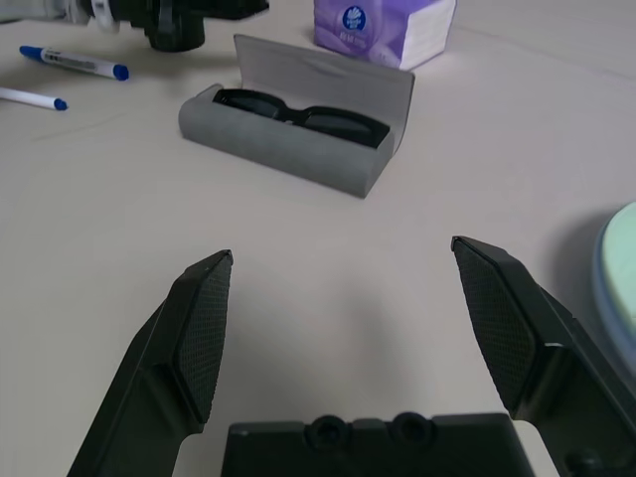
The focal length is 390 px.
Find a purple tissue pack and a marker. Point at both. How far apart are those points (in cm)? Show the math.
Purple tissue pack: pixel (396, 34), depth ≈ 37.0 cm
Marker: pixel (45, 55), depth ≈ 38.9 cm
Difference across the image ≈ 34.9 cm
Depth difference = 38.9 - 37.0 = 1.9 cm
Straight-line distance = √(difference across the image² + depth difference²) = √(34.9² + 1.9²) = 35.0 cm
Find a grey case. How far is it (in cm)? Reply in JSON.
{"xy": [305, 77], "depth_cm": 31.1}
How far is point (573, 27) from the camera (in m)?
0.508
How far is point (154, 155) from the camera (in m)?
0.290
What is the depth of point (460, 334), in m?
0.191
